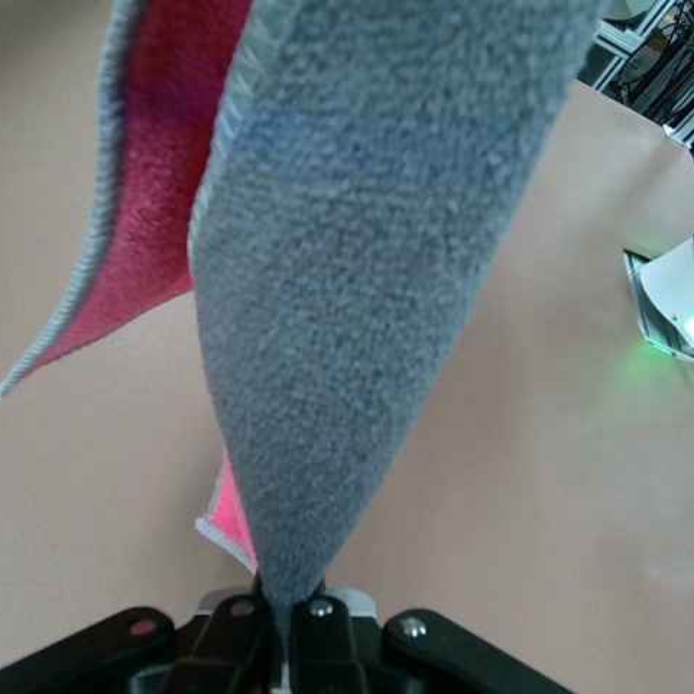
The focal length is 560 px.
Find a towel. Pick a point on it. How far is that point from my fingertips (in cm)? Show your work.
Where the fingertips would meet: at (294, 565), depth ≈ 16.4 cm
Towel: at (385, 123), depth ≈ 7.8 cm
Ahead = object depth - fingertip depth = 7.8 - 16.4 = -8.6 cm
Right of the fingertips ≈ 1.8 cm
Down from the fingertips ≈ -9.4 cm
Straight-line distance = √(ahead² + right² + down²) = √((-8.6)² + 1.8² + (-9.4)²) = 12.9 cm
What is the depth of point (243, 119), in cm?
8.2
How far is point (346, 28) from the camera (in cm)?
7.4
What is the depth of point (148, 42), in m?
0.09
